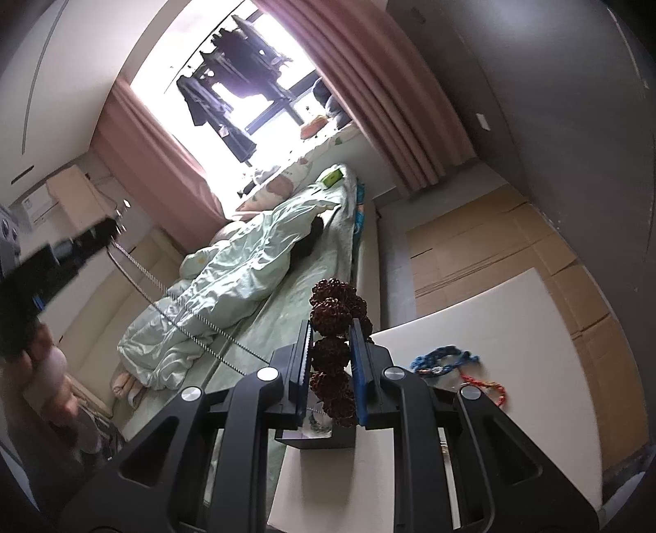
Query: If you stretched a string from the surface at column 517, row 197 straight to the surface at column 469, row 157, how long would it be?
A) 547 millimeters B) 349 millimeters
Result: A)
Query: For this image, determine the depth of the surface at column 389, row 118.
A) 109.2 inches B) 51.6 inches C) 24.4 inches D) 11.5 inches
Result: B)
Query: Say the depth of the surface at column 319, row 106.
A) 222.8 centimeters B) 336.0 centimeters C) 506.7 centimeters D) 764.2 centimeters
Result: A)
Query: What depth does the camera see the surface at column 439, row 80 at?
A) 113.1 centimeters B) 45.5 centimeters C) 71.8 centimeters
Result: A)
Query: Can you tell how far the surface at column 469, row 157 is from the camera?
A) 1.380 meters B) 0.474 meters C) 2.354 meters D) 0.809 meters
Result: A)
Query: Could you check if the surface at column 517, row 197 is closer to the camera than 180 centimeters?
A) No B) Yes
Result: B)
